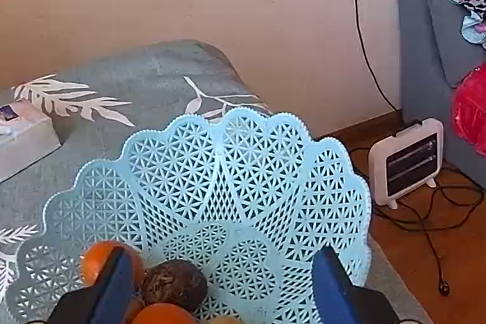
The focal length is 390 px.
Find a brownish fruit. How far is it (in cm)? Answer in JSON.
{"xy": [172, 282], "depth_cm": 21.5}
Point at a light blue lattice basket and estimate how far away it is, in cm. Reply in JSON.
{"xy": [243, 195], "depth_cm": 27.5}
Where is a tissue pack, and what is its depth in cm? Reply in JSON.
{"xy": [30, 140], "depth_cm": 41.1}
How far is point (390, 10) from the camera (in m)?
1.332
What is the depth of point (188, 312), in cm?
19.5
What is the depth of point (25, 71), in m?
1.100
